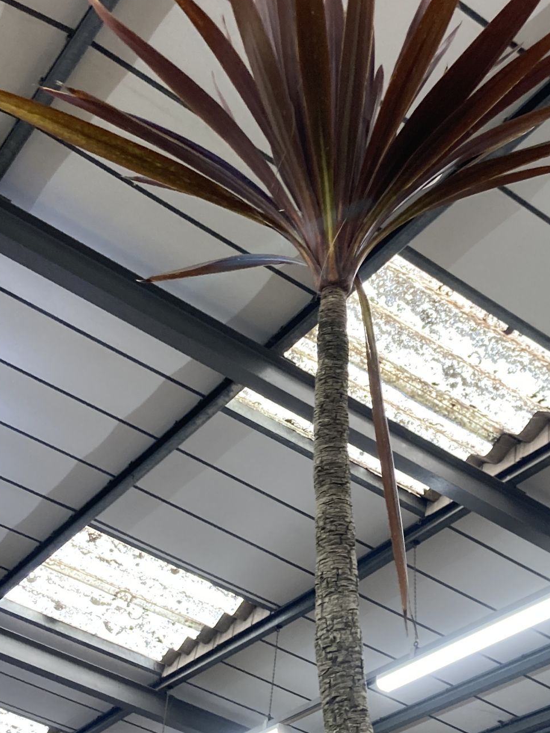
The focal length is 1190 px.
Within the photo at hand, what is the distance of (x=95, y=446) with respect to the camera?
21.1 ft

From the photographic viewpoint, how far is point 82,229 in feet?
17.2

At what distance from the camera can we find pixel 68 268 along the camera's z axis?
201 inches

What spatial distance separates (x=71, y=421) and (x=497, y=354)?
2.30 metres

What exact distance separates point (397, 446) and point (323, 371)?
11.9 ft

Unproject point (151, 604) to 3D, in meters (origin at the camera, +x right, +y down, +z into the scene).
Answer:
(-0.82, 1.59, 7.89)

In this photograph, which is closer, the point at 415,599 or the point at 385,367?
the point at 385,367

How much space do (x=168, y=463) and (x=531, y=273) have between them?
8.09ft

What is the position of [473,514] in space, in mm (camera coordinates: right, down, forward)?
(1053, 785, 6222)

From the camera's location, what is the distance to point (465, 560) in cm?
659

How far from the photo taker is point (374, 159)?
1882 millimetres

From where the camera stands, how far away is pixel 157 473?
6535mm

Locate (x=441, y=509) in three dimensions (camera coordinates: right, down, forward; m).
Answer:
(0.88, 0.76, 6.26)

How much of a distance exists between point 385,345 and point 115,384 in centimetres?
143

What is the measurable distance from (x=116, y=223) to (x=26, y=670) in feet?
15.5

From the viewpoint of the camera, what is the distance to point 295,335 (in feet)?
17.8

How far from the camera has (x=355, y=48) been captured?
185cm

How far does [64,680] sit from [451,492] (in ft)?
12.4

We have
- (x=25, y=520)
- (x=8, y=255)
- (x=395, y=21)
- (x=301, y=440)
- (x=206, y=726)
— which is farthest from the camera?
(x=206, y=726)

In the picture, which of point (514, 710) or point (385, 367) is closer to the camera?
point (385, 367)

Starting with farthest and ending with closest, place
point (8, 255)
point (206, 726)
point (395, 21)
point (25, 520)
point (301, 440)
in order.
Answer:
point (206, 726) > point (25, 520) > point (301, 440) > point (8, 255) > point (395, 21)

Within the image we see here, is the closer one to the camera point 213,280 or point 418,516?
point 213,280

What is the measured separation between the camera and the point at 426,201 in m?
1.96
